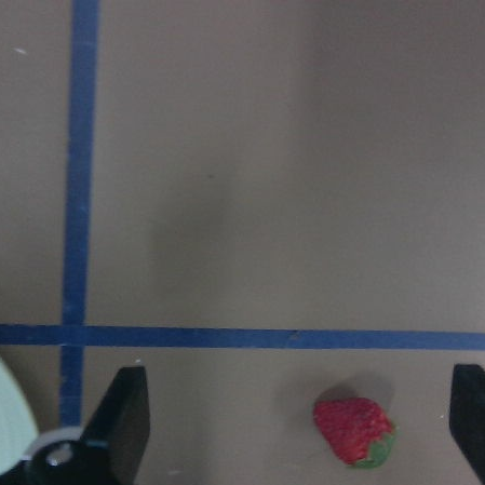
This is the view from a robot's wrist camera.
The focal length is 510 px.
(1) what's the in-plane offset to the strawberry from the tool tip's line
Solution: 0.032m to the right and 0.055m down.
